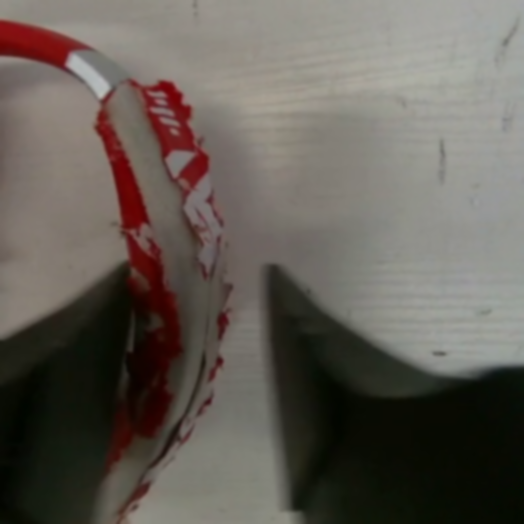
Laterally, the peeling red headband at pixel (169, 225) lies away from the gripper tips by 0.7 centimetres to the left.
